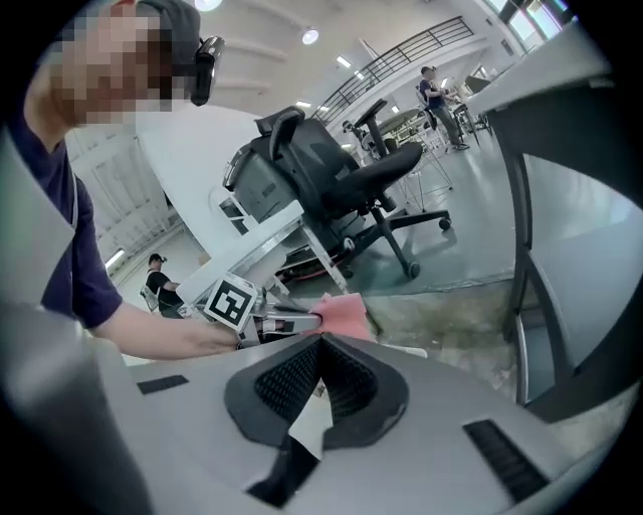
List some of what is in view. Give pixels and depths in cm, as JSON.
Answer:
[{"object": "pink towel", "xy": [344, 314], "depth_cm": 27.9}]

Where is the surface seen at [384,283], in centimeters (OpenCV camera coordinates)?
(27.6, 9.5, 64.8)

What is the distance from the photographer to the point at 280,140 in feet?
1.38

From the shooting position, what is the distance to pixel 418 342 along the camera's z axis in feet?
1.99

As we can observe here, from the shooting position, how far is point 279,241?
0.47 m

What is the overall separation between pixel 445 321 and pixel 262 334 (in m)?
0.69

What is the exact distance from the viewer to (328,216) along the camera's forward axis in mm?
635

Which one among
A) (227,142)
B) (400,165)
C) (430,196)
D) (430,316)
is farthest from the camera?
(227,142)

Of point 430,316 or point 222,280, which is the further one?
point 430,316

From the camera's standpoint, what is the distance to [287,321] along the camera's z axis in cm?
25.1

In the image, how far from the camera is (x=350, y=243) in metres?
1.03

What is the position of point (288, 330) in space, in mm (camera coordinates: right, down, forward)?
(-59, 121, 253)

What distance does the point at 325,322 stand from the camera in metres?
0.28

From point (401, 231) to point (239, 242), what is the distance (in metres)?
0.91

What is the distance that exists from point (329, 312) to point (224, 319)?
18.0 cm

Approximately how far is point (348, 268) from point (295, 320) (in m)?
0.64

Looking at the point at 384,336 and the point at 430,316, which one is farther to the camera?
the point at 384,336

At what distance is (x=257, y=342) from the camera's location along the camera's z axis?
0.22 meters
